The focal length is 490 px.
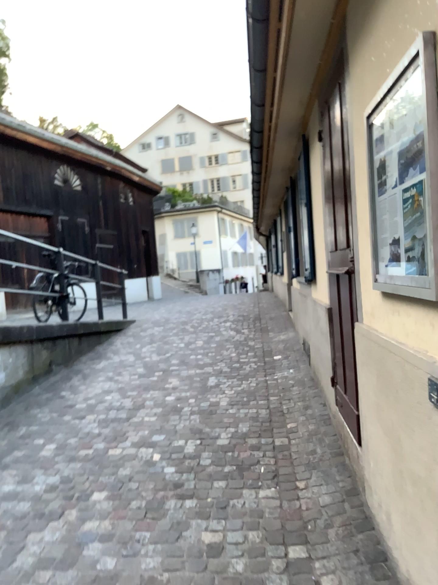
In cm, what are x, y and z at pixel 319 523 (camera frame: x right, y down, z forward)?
(50, 118, 244)

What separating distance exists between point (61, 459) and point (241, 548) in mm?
1613

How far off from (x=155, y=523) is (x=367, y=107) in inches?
88.3

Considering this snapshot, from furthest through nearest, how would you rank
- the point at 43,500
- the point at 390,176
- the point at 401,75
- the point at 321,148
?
1. the point at 321,148
2. the point at 43,500
3. the point at 390,176
4. the point at 401,75

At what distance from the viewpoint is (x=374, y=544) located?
2191 millimetres

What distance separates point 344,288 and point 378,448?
1.29m

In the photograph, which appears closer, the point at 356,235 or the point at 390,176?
the point at 390,176

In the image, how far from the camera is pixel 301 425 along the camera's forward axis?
3691 millimetres

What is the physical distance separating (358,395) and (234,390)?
224cm

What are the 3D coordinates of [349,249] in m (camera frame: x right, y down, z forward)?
(0.82, -0.23, 3.06)

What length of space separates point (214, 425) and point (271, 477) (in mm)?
955

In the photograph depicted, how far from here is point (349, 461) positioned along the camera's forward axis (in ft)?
9.72

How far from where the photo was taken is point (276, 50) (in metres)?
2.86

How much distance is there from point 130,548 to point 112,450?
117 centimetres

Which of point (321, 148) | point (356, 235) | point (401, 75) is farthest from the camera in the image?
point (321, 148)

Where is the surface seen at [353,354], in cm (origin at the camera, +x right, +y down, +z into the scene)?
(80, 40, 290)

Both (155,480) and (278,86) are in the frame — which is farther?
(278,86)

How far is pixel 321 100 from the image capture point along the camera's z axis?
310cm

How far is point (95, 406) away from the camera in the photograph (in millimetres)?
4430

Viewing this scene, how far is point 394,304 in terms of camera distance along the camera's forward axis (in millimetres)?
1864

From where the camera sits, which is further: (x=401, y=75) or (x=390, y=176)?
(x=390, y=176)

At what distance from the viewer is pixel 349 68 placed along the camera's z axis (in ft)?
7.79

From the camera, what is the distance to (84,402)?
181 inches
